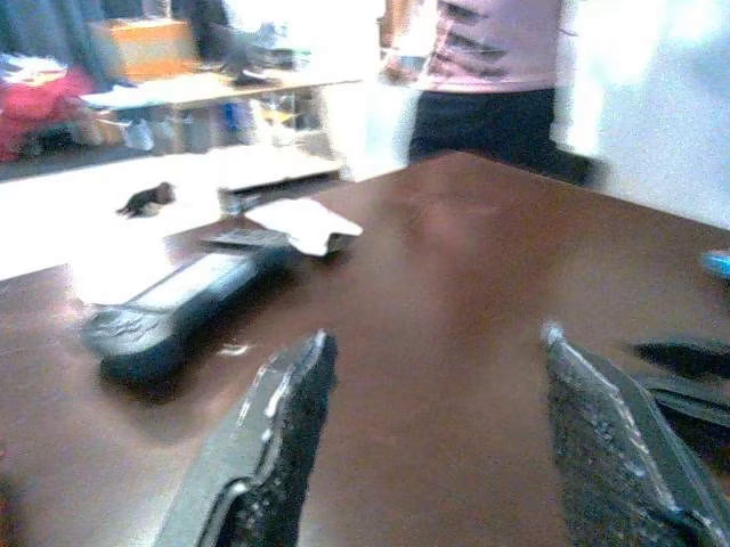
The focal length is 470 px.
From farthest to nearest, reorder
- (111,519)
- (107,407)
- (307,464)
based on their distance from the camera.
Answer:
(107,407) > (111,519) > (307,464)

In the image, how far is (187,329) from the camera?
1.183ft

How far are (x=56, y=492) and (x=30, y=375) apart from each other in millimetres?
133

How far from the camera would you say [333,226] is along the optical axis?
1.735 feet

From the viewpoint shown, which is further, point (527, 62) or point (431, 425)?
point (527, 62)

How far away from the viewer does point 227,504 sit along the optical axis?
6.3 cm

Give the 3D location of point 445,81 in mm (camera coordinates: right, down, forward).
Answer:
(162, -410, 1009)

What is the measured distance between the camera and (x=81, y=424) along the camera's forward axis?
317 millimetres

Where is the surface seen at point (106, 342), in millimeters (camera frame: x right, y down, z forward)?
(-193, 53, 336)

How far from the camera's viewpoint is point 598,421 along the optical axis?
0.270 feet

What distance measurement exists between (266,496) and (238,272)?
36.7 centimetres

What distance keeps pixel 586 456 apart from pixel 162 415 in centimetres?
30.9

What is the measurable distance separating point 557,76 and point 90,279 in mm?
925

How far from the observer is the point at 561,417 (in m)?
0.096

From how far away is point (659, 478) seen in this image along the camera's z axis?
0.067 metres

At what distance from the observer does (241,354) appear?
377 millimetres

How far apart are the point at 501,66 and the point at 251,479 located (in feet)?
3.365

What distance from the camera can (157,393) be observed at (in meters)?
0.341

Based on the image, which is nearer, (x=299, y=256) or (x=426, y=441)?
(x=426, y=441)

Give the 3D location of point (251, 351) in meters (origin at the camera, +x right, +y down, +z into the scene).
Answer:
(-0.098, 0.067, 0.380)

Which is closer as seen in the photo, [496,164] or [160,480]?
[160,480]

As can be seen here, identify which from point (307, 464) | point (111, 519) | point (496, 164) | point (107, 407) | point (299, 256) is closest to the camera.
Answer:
point (307, 464)
